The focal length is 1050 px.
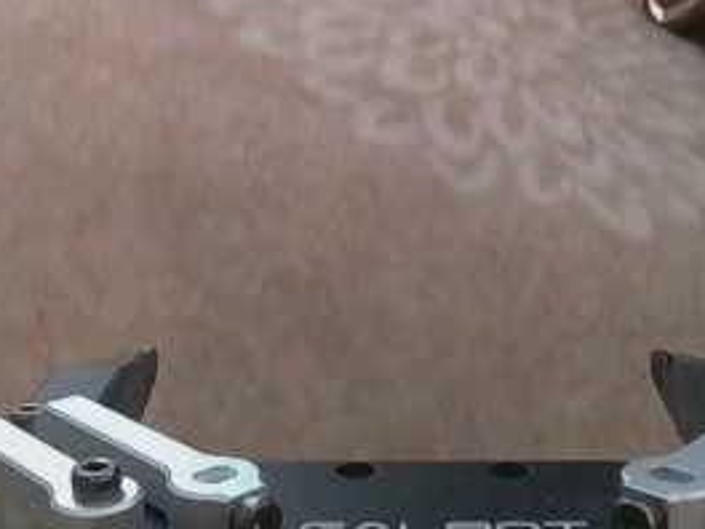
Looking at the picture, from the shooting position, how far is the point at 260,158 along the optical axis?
52.4 cm

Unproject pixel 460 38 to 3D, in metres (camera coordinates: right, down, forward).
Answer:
(0.076, -0.158, 0.720)

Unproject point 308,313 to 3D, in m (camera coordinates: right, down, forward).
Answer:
(-0.018, 0.020, 0.447)

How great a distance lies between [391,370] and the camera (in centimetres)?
43.7

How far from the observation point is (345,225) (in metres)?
0.504

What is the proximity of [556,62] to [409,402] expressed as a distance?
0.397 meters

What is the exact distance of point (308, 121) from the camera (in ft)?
1.861

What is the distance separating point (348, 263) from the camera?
0.482 metres

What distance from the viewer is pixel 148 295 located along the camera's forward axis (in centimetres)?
42.3

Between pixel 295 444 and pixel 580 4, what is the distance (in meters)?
0.593

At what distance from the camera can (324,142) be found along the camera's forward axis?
0.555 m

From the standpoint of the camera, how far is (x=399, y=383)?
433 millimetres

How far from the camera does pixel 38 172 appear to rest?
459 mm

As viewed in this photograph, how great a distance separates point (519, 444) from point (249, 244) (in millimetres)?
143

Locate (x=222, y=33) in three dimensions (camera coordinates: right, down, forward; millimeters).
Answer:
(-77, -138, 614)
